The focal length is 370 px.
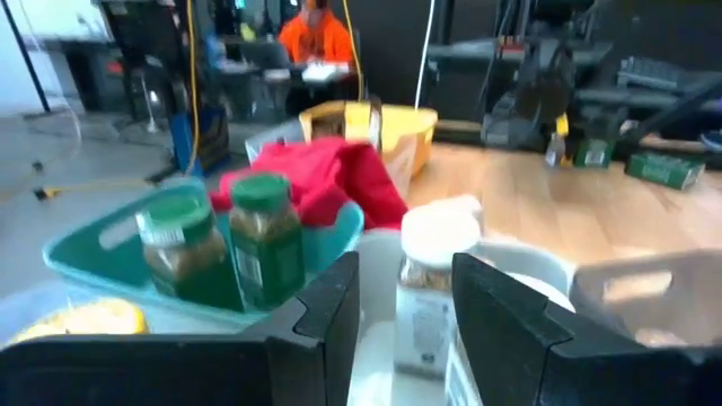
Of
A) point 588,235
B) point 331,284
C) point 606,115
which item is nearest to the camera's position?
point 331,284

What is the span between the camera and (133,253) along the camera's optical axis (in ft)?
1.055

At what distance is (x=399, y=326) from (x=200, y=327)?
0.387ft

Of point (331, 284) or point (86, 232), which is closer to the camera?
point (331, 284)

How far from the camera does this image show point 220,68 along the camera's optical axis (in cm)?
251.6

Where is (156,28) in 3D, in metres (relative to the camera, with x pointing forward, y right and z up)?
(2.210, -1.272, 1.089)

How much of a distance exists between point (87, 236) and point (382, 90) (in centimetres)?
330.0

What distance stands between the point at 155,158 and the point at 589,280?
3867mm

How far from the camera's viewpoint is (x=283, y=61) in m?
2.435

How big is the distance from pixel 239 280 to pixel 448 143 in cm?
55.6

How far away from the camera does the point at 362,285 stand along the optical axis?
0.274 m

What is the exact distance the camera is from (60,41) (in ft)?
13.060

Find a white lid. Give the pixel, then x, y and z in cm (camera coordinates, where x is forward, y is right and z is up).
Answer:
[440,234], at (20.6, 4.3, -1.5)

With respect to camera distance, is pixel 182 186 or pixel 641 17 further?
pixel 641 17

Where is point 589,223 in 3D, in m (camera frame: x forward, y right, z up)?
(0.461, 0.286, -0.022)

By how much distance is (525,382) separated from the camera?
0.212 feet

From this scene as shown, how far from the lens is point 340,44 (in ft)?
9.685

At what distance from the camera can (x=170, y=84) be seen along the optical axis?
2.652m
